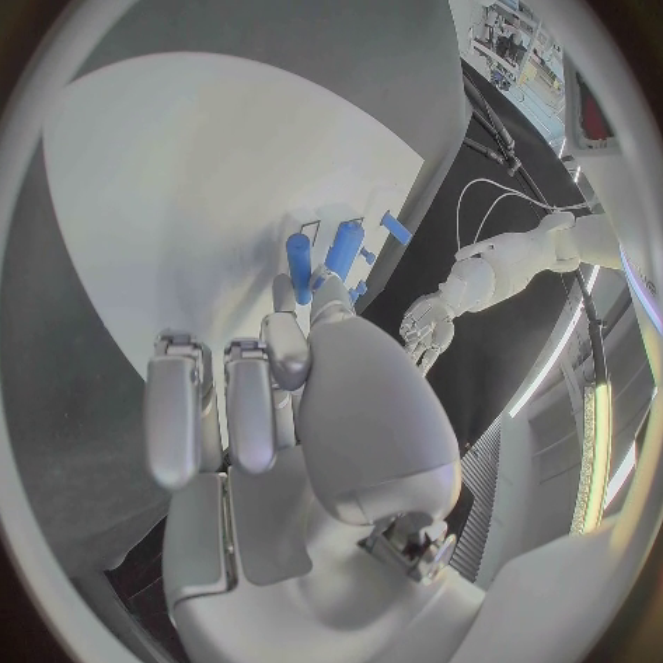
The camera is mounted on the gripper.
Q: How much distance lies between point (x=380, y=142) and point (x=209, y=145), point to point? Measure in cm.
A: ~14.1 cm
Q: How far off is point (x=467, y=397) from whoever took this picture? Measure in cm.
A: Maybe 87.2 cm.
Q: Distance of point (x=467, y=397) relative to point (x=471, y=398)? Measure in cm.
A: It's about 2.7 cm.
Q: Quick one: depth of point (x=210, y=219)? Measure in cm.
A: Roughly 6.9 cm.
Q: Does point (x=397, y=205) lie farther from the camera than point (x=380, y=142)?
A: Yes.
Q: quick check: point (x=471, y=398) or point (x=159, y=261) closer to cam?
A: The closer one is point (x=159, y=261).
Q: Quick check: how far is point (x=159, y=261) from point (x=397, y=205)? Measure in cm.
A: I get 29.5 cm.
Q: What is the depth value of point (x=209, y=145)? Measure in cm.
A: I'd say 4.9 cm.
